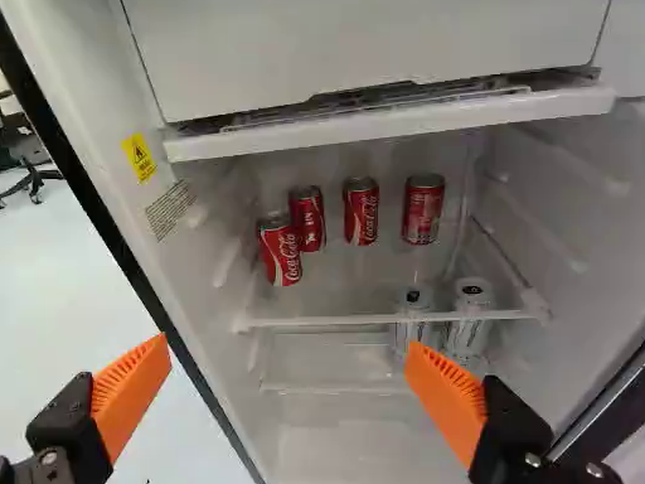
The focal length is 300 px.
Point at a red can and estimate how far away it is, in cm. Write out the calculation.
Position in the image: (360, 190)
Edge pixels: (360, 177), (360, 245)
Apparent span = 245 - 177 = 68 px
Actual span ~ 11.1 cm
Distance = focal length * actual span / apparent span = 300 * 11.1 / 68 = 49.0 cm
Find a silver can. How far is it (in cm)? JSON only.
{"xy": [468, 338], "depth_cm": 44.4}
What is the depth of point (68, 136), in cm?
19.3
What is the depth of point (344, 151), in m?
0.52
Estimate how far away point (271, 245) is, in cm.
42.1
